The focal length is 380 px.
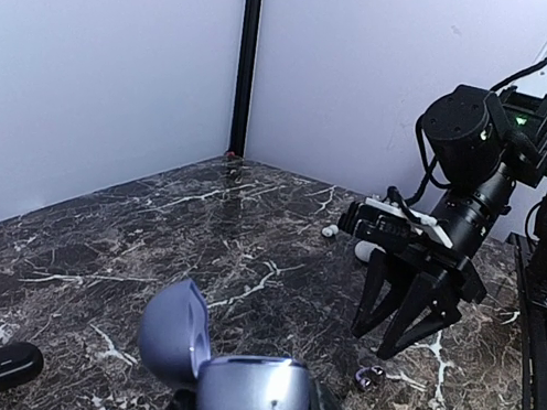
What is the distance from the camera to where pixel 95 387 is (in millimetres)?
263

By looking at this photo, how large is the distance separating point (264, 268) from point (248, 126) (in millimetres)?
617

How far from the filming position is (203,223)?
58.1cm

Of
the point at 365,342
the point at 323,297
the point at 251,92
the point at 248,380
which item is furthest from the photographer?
the point at 251,92

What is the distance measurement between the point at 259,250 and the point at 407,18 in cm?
59.8

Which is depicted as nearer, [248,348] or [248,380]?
[248,380]

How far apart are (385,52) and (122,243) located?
0.665 metres

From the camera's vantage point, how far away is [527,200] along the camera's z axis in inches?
27.39

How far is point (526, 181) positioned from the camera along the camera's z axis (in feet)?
0.996

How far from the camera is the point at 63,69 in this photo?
534mm

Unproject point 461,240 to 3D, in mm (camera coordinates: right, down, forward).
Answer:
(159, 30, 292)

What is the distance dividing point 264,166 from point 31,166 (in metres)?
0.521

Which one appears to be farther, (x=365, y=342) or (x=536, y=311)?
(x=536, y=311)

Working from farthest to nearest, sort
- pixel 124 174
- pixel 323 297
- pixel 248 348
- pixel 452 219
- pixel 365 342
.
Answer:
pixel 124 174 → pixel 323 297 → pixel 365 342 → pixel 248 348 → pixel 452 219

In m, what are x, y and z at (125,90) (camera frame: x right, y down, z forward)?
(-0.281, -0.220, 0.663)

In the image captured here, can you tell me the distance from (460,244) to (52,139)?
23.92 inches

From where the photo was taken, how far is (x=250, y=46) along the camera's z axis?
0.930 metres

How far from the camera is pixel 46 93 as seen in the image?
0.521 metres

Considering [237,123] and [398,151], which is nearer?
[398,151]

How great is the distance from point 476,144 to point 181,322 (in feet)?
0.849

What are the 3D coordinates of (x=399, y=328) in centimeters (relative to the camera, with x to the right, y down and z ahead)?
(10.3, 9.9, 28.2)

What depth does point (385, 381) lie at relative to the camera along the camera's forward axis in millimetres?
320

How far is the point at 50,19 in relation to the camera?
18.83 inches
